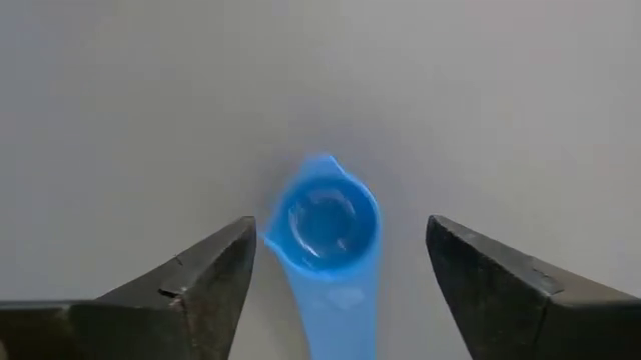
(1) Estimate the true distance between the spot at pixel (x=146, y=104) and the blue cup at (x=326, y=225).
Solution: Best guess: 12 cm.
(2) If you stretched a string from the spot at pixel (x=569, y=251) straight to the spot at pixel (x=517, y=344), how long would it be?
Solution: Looks like 14 cm.
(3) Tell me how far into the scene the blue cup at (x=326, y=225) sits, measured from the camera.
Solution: 17 cm from the camera.
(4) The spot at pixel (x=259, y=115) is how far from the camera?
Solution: Around 18 cm.
